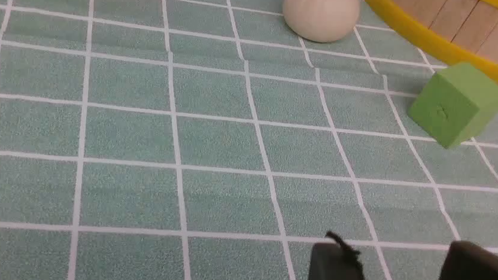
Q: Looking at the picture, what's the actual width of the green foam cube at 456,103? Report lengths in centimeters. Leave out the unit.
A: 4.4
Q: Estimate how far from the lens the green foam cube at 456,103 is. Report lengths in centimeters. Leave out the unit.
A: 31.3
